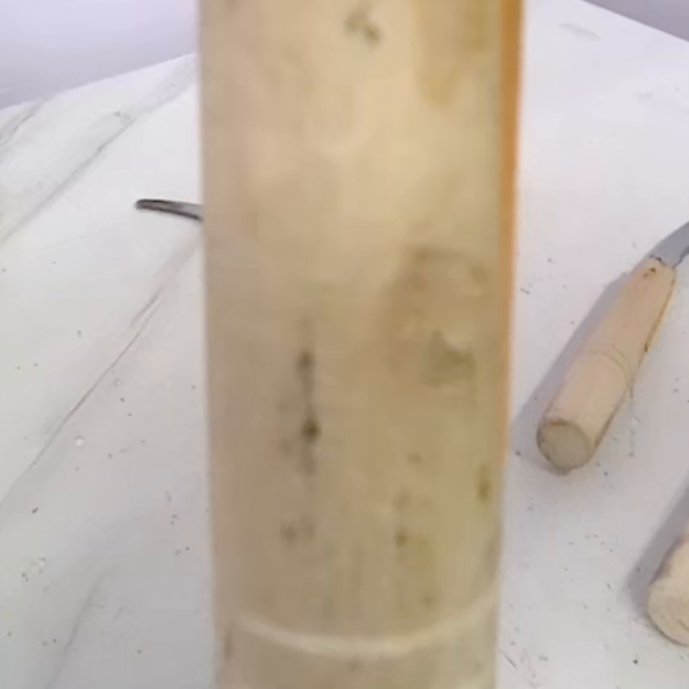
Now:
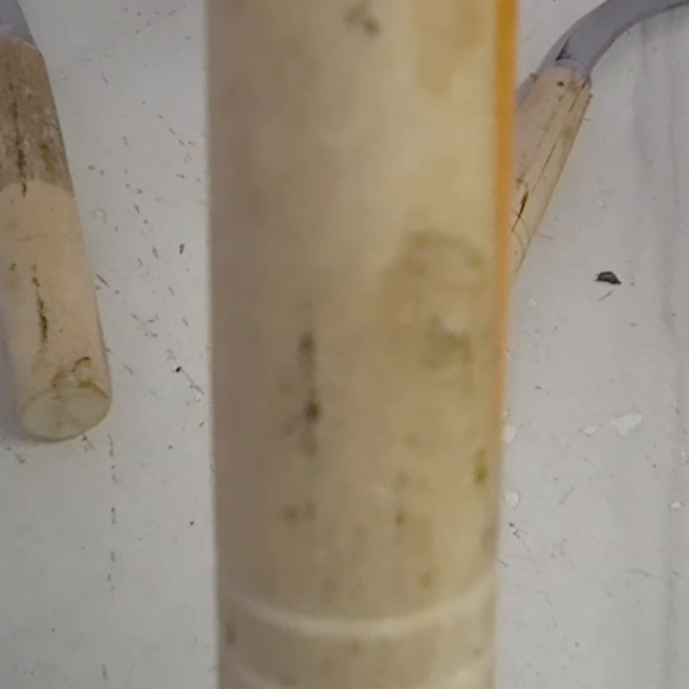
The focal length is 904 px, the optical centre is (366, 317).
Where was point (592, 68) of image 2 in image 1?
out of view
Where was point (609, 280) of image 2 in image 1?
out of view
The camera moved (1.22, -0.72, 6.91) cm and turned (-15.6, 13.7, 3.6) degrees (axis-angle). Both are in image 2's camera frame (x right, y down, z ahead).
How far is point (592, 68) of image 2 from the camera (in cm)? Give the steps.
Match in image 1: out of view, so can't triangulate
Depth ~ 34.4 cm
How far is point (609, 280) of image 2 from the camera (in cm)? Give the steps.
Match in image 1: out of view, so can't triangulate
Depth ~ 28.5 cm
